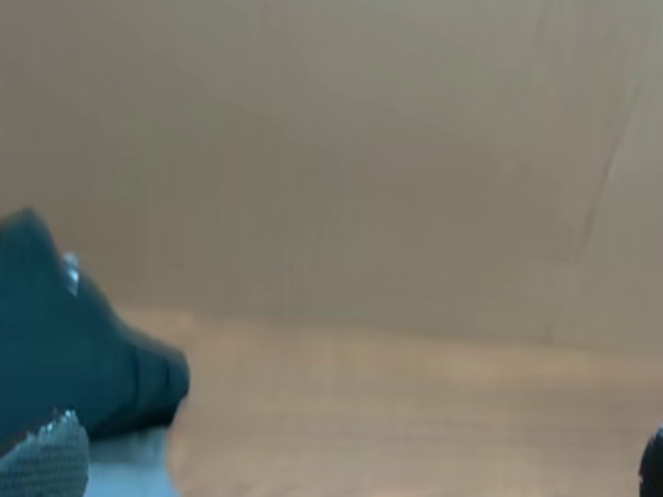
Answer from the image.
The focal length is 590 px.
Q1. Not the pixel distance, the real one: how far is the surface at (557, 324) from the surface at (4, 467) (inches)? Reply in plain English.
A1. Roughly 28.4 inches.

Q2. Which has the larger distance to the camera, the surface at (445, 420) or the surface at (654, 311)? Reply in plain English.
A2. The surface at (654, 311), I'd say.

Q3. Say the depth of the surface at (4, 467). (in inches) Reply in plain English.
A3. 3.1 inches, roughly.

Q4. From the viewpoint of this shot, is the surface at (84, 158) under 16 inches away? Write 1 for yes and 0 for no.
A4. 0

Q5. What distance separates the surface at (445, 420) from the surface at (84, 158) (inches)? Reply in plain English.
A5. Estimated: 17.2 inches.

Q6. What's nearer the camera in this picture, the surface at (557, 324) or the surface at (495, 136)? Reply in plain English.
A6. The surface at (495, 136) is the nearer one.

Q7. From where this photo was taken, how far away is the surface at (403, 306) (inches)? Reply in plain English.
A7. Depth: 27.1 inches.

